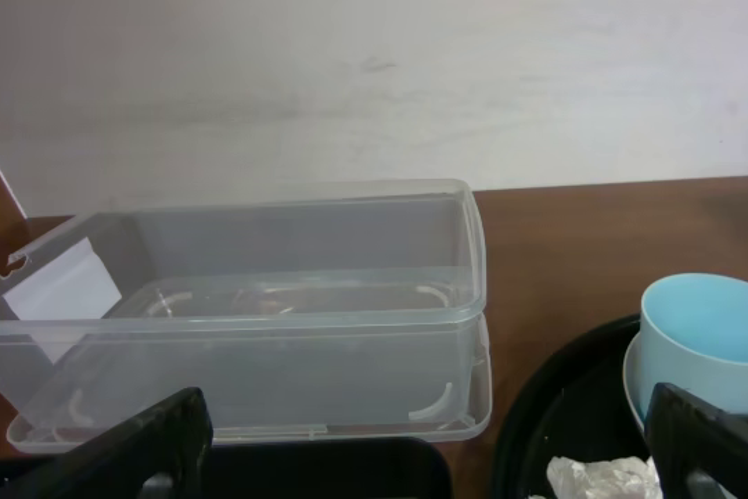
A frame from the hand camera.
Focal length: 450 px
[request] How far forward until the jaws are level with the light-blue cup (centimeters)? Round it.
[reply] 15
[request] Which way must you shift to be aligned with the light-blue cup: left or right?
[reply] right
